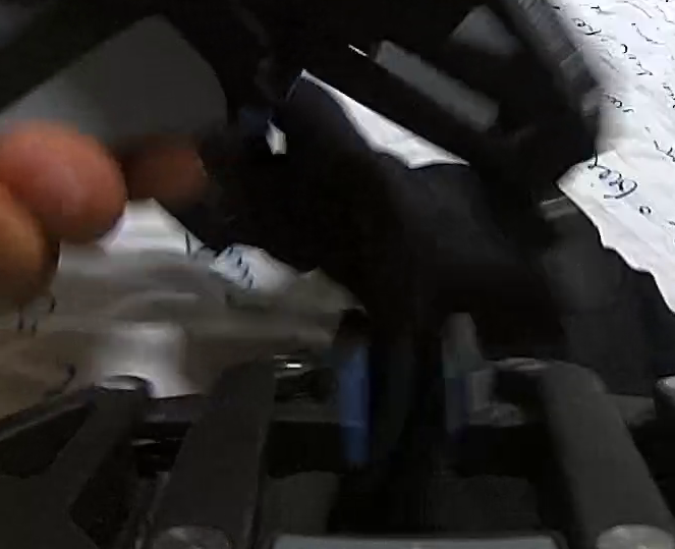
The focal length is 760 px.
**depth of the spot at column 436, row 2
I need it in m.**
Somewhere near 0.127 meters.

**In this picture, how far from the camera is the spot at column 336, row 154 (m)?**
About 0.174 meters.

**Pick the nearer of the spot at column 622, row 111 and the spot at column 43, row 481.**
Going with the spot at column 43, row 481.

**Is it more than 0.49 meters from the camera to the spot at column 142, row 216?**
No.

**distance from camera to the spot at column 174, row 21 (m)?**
Roughly 0.142 meters.

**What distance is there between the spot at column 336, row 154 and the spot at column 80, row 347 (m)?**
That's roughly 0.090 meters.

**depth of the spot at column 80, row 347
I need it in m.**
It's 0.201 meters away.

